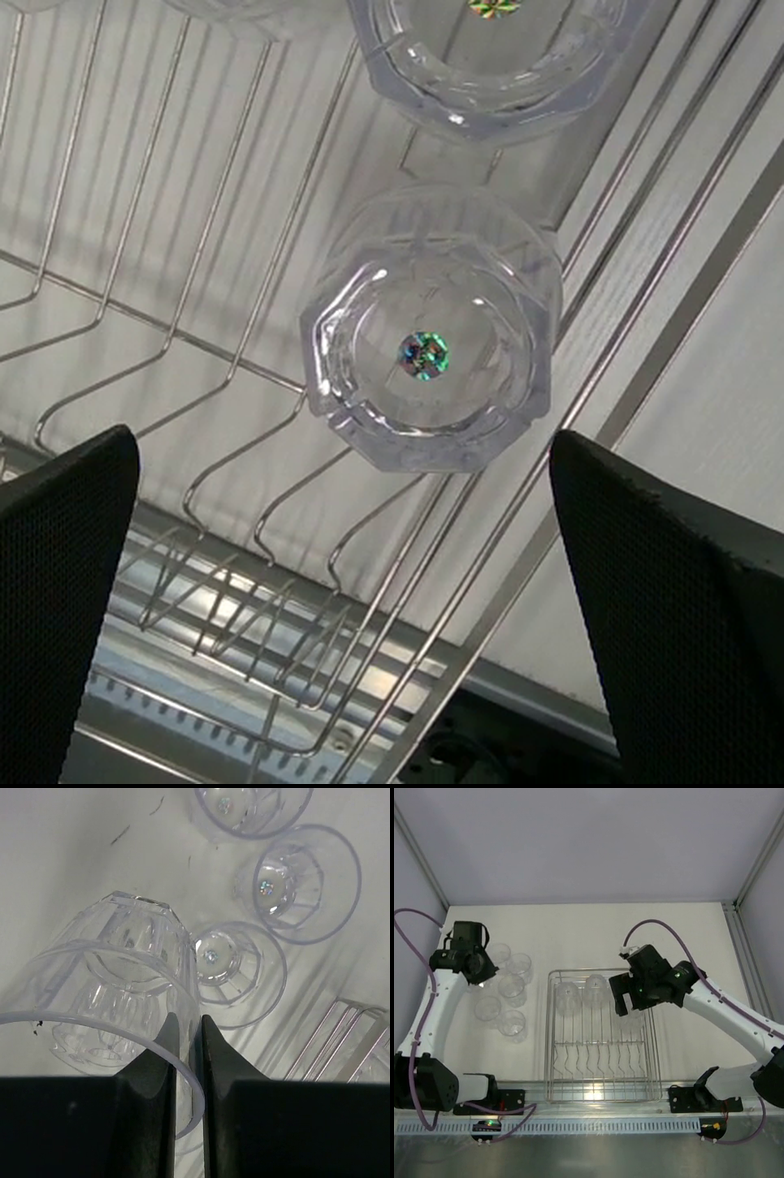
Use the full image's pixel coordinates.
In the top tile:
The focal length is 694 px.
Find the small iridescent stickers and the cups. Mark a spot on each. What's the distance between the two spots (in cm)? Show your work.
Small iridescent stickers: at (422, 353), depth ≈ 17.9 cm
Cups: at (492, 237), depth ≈ 17.4 cm
Gap across the image ≈ 3.4 cm
Depth gap = 17.9 − 17.4 = 0.5 cm
Distance = √(gap across the image² + depth gap²) = √(3.4² + 0.5²) = 3.4 cm
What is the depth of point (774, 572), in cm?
7.4
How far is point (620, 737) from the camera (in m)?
0.109
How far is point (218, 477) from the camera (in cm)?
33.5
